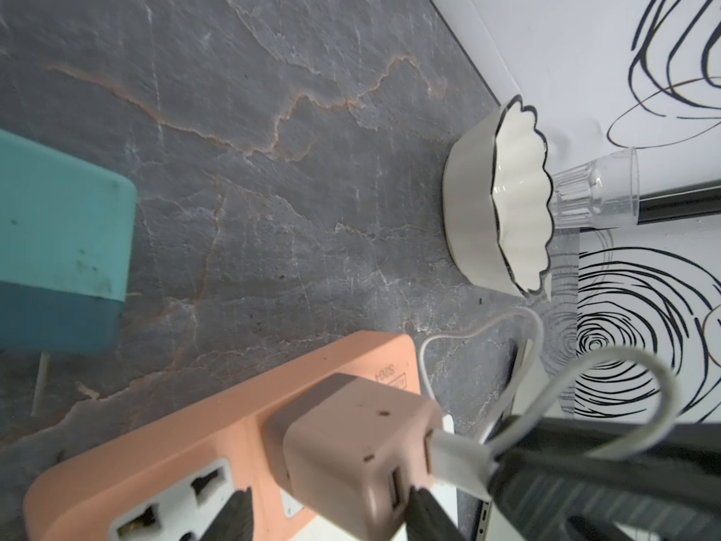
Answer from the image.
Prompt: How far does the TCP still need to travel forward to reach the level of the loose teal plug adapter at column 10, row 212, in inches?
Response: 0.6 inches

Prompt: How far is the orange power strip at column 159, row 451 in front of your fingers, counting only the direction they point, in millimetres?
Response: 9 millimetres

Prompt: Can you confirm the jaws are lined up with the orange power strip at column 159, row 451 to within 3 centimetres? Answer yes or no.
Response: no

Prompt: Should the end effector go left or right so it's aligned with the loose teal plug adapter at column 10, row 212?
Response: left

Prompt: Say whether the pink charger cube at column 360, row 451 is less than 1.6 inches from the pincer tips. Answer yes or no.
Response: yes

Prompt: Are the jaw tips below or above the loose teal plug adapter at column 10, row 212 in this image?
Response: below

